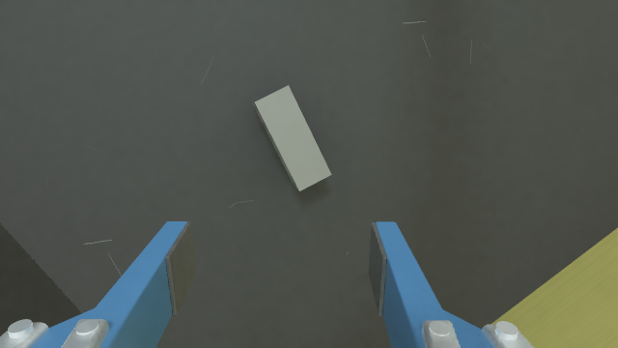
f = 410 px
- lateral delta fingertips to point 481,219
(in m)
- 0.199 metres right
- How far do I need to slide sideways to line up with point 441,184? (in m)
- 0.151 metres right
- Tool tip moves 0.1 metres along its heading. Still short of the block afterwards?
- yes
- The distance from the gripper fingertips to point 385,148 is what? (in m)
- about 0.285 metres
